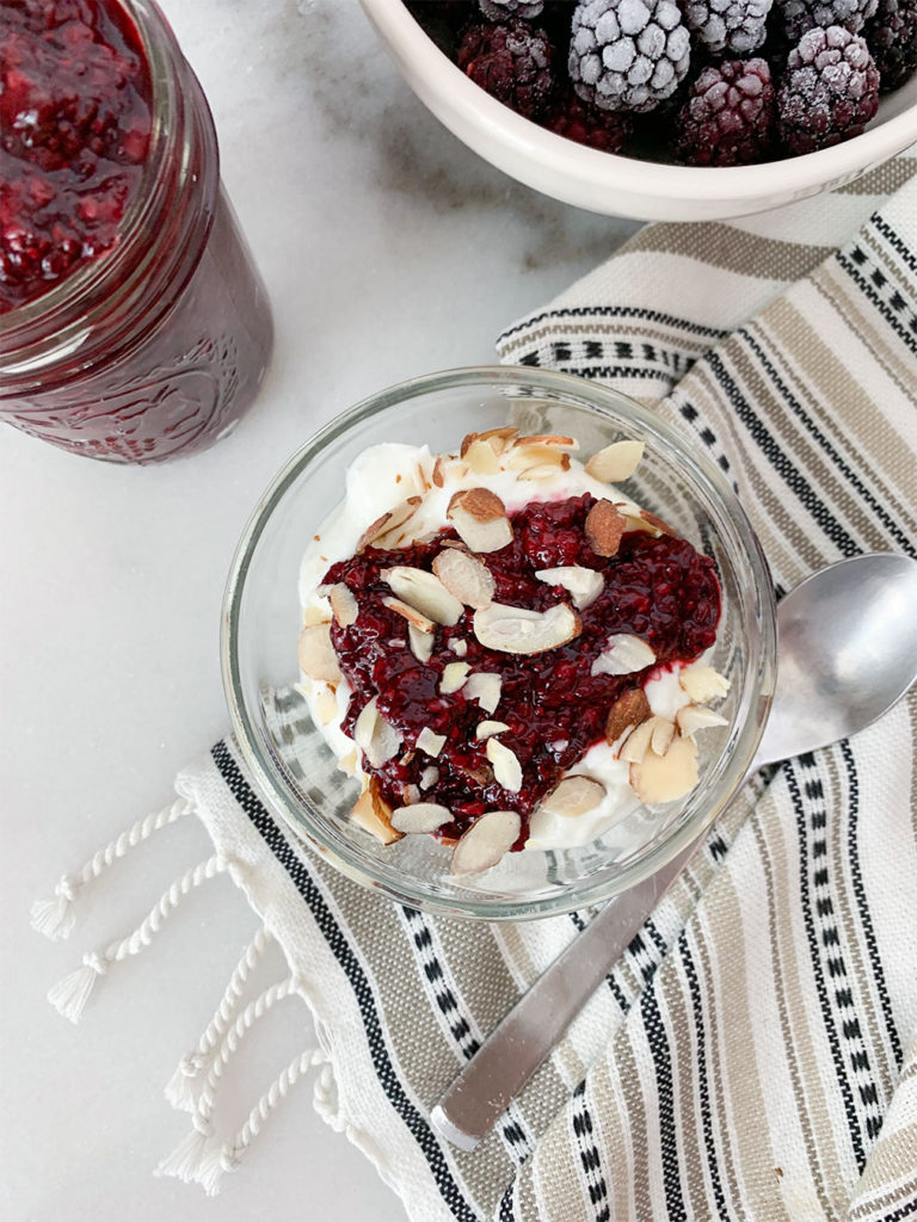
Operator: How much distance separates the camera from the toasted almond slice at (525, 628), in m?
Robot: 0.310 m
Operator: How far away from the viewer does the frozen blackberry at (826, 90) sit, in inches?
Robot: 12.0 in
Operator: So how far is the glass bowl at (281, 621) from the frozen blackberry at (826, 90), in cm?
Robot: 15.0 cm
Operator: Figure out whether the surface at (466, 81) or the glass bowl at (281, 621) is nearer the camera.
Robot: the surface at (466, 81)
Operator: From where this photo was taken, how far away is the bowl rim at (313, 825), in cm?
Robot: 33.3 cm
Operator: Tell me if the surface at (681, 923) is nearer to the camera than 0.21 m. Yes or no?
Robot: no
